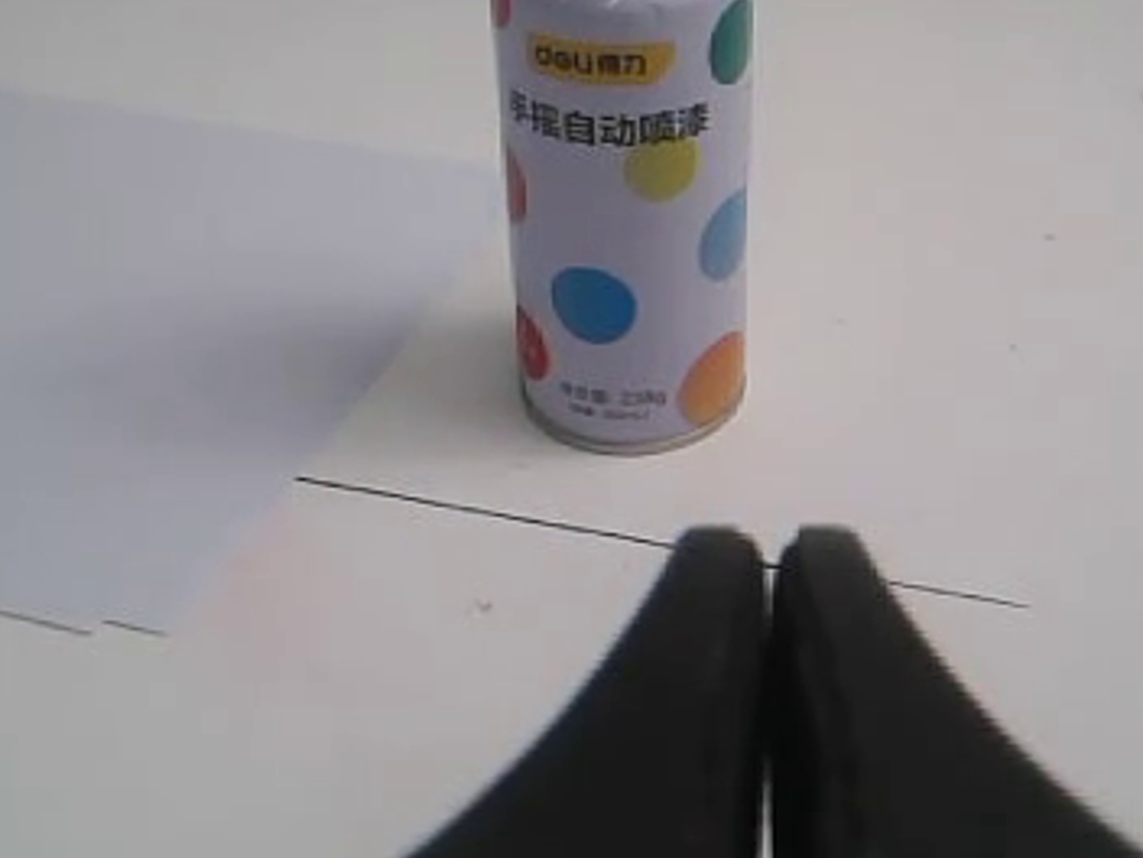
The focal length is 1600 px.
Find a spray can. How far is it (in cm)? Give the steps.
Position in the image: (621, 164)
Edge pixels: (500, 114), (753, 97)
Size in the image = √((753 − 500)² + (114 − 97)²) = 254 px
True size ≈ 5.9 cm
Depth = focal length × true size ÷ size in the image = 1600 × 5.9 ÷ 254 = 37.2 cm
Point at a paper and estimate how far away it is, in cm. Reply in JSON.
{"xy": [17, 329], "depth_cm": 45.0}
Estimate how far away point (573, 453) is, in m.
0.410
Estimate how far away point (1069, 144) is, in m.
0.550
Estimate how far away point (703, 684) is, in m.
0.100
